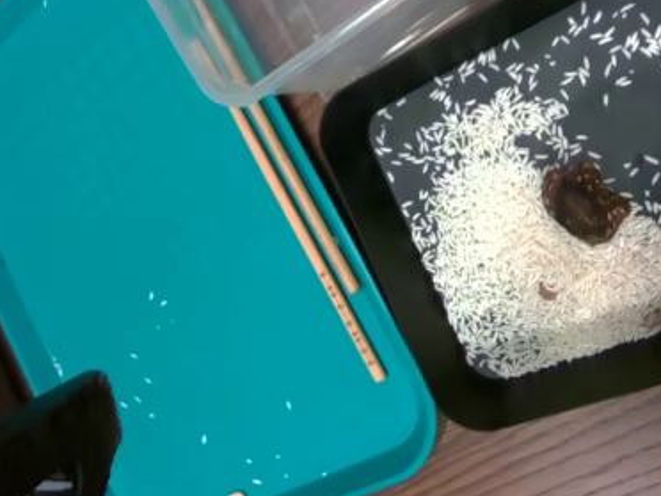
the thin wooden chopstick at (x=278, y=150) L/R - Left
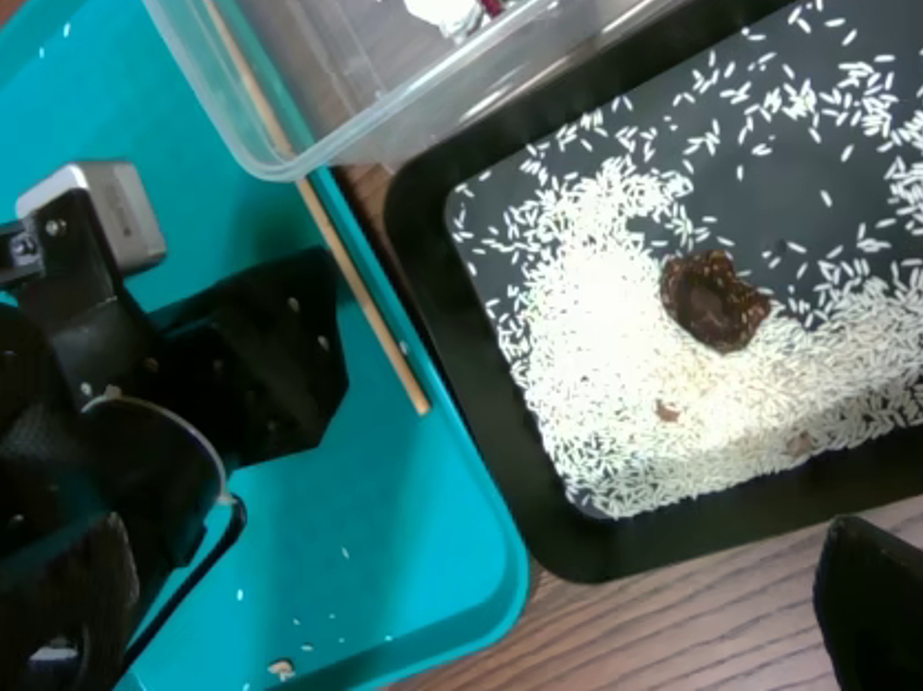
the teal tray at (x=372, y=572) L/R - Left
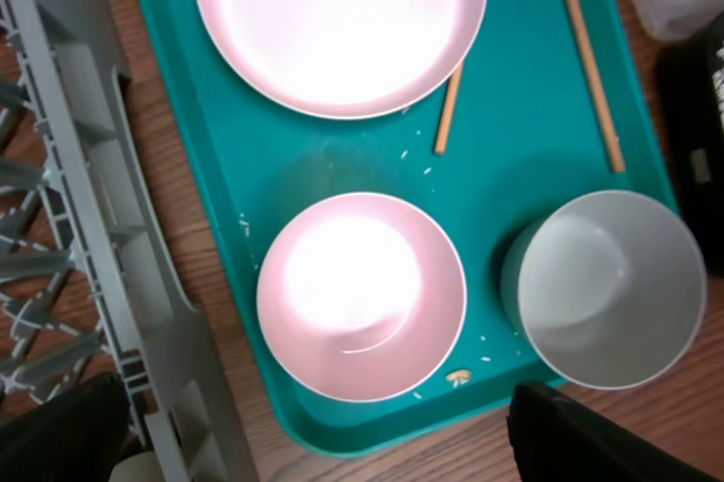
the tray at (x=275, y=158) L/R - Left
